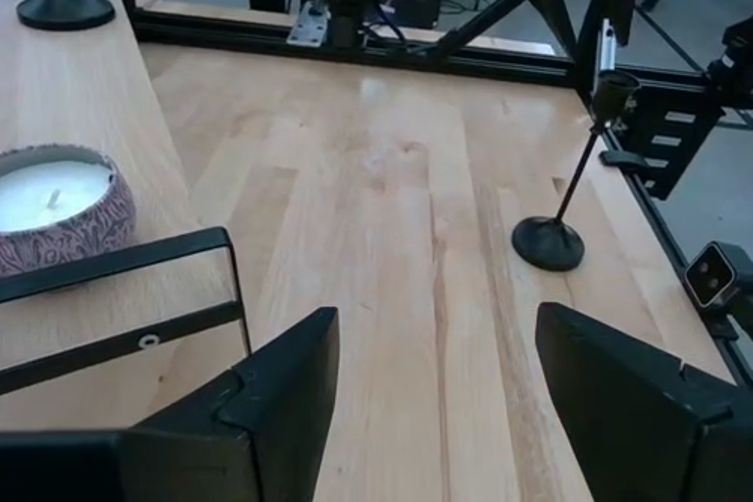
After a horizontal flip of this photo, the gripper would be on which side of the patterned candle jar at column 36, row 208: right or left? Left.
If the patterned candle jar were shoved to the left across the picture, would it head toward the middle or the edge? The edge.
